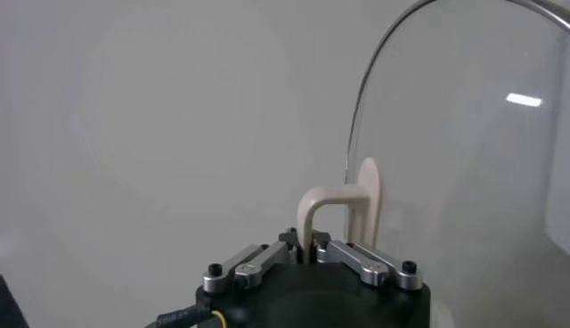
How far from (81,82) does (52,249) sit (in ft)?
1.65

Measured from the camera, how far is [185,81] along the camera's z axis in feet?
1.91

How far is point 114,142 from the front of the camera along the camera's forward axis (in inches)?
26.18

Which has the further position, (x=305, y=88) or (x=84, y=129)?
(x=84, y=129)

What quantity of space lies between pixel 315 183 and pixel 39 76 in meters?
0.66

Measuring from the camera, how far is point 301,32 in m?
0.51

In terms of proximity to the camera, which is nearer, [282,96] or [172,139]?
[282,96]

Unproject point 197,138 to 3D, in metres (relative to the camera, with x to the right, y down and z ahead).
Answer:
(-0.193, -0.060, 0.622)

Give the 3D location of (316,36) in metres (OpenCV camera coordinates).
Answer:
(0.050, -0.227, 0.510)

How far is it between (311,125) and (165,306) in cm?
65.2

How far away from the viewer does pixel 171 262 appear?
2.476ft

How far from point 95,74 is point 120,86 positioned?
0.202ft

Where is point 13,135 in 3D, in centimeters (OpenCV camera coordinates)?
(-67.4, -7.8, 71.2)

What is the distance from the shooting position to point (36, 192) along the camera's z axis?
29.84 inches

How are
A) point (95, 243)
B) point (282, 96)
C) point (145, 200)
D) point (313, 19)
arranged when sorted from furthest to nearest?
1. point (95, 243)
2. point (145, 200)
3. point (282, 96)
4. point (313, 19)

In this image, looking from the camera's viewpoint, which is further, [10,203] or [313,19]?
[10,203]

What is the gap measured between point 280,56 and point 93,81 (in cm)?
41.5

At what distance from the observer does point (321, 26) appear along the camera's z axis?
0.50 meters

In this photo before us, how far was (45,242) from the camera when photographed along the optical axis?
2.668 feet

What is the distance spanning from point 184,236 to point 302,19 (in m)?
0.55

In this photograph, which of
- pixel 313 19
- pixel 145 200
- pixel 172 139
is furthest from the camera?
pixel 145 200

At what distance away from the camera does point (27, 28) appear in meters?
0.61

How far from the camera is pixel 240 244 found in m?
0.70
